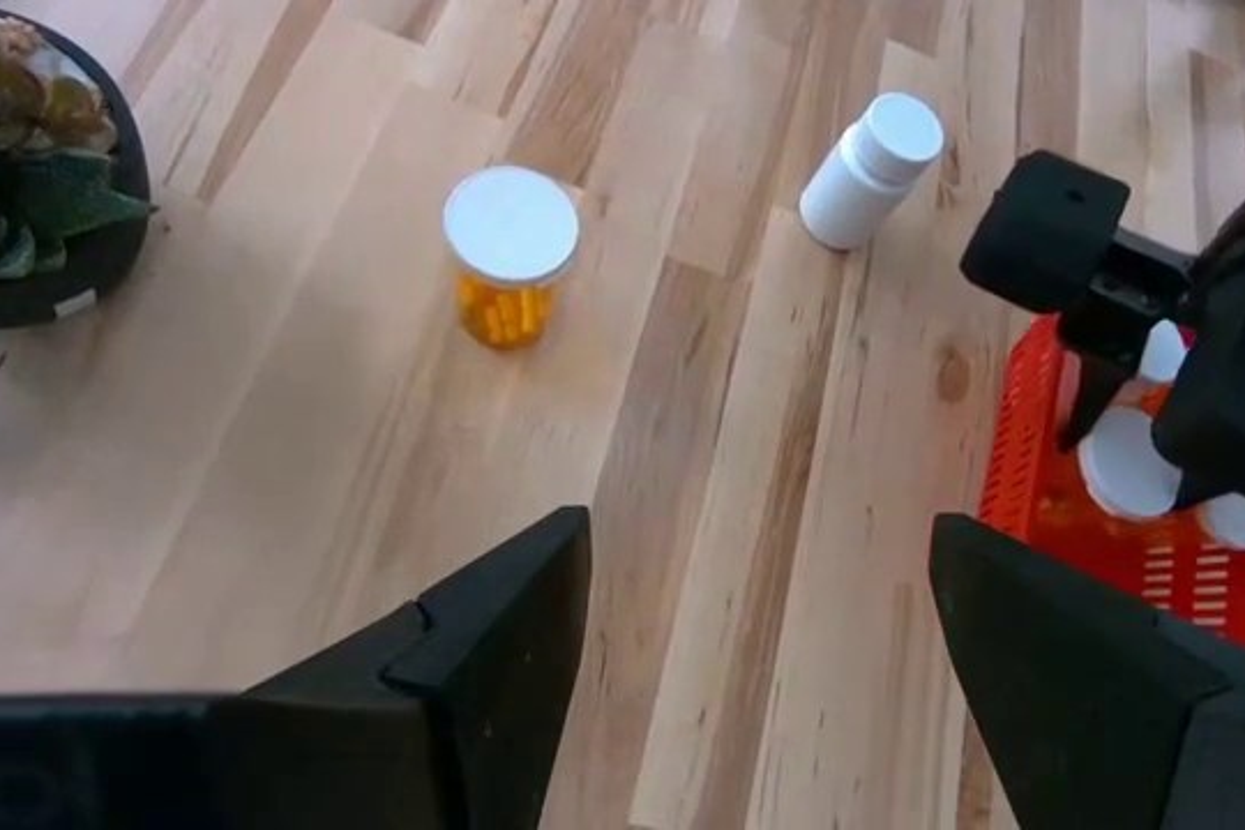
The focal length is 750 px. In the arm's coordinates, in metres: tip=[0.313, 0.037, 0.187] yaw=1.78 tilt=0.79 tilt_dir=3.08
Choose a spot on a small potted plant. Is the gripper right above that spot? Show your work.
Small potted plant: pixel (56, 180)
Going straight down, the gripper lands at: (600, 667)
Error right in the picture ~ -0.170 m
Error up in the picture ~ 0.117 m
Picture right, in the arm's axes = (cos(yaw), sin(yaw)) = (cos(1.78), sin(1.78)) = (-0.208, 0.978)
Picture up, in the arm's axes = (-sin(yaw), cos(yaw)) = (-0.978, -0.208)
Move = error right * picture right + error up * picture up = -0.170 * (-0.208, 0.978) + 0.117 * (-0.978, -0.208) = (-0.079, -0.191) m
Goal = tip + move = (0.313, 0.037) + (-0.079, -0.191) = (0.234, -0.154) m
Length of the move = sqrt((-0.079)**2 + (-0.191)**2) = 0.207 m
Lined up (within 0.02 m)? 0.207 >= 0.02, so no
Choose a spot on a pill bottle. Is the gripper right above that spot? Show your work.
Pill bottle: pixel (510, 227)
Going straight down, the gripper lands at: (600, 667)
Error right in the picture ~ -0.048 m
Error up in the picture ~ 0.135 m
Picture right, in the arm's axes = (cos(yaw), sin(yaw)) = (cos(1.78), sin(1.78)) = (-0.208, 0.978)
Picture up, in the arm's axes = (-sin(yaw), cos(yaw)) = (-0.978, -0.208)
Move = error right * picture right + error up * picture up = -0.048 * (-0.208, 0.978) + 0.135 * (-0.978, -0.208) = (-0.122, -0.075) m
Goal = tip + move = (0.313, 0.037) + (-0.122, -0.075) = (0.191, -0.038) m
Length of the move = sqrt((-0.122)**2 + (-0.075)**2) = 0.143 m
Lined up (within 0.02 m)? 0.143 >= 0.02, so no
